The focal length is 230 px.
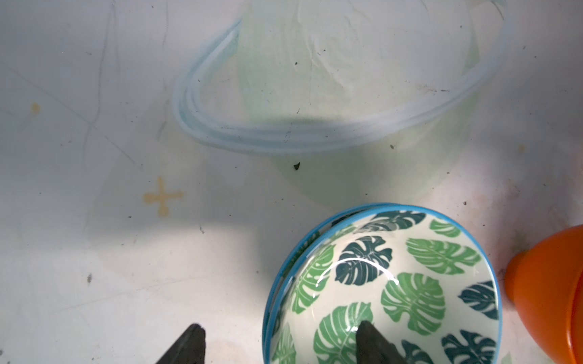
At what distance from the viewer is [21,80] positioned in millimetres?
121

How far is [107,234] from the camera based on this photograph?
0.132m

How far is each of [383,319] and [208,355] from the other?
0.120m

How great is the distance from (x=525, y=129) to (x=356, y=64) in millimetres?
170

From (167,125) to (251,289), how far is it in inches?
4.54

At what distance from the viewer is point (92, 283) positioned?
13.0 cm

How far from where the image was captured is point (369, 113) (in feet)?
0.573

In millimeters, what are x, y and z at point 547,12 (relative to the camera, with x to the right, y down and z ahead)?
(223, -138, 218)

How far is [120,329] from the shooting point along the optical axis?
13.3 centimetres

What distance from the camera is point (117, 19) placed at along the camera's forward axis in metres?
0.134

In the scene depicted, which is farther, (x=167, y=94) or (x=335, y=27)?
(x=335, y=27)

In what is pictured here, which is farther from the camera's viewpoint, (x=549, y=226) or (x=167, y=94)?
(x=549, y=226)

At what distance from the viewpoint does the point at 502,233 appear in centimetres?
21.0

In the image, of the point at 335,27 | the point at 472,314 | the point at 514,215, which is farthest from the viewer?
the point at 514,215

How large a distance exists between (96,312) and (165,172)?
0.091m

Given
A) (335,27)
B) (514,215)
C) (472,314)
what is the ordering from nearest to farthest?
(472,314) < (335,27) < (514,215)

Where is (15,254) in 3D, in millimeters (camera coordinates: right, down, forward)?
(-159, 39, 120)

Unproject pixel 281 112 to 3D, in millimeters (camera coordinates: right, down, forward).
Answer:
(-7, -44, 158)

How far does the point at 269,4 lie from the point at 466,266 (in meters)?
0.191

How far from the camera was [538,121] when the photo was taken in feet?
0.716

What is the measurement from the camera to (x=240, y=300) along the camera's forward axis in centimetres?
15.2

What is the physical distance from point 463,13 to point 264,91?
0.573ft

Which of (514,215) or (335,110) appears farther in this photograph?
(514,215)
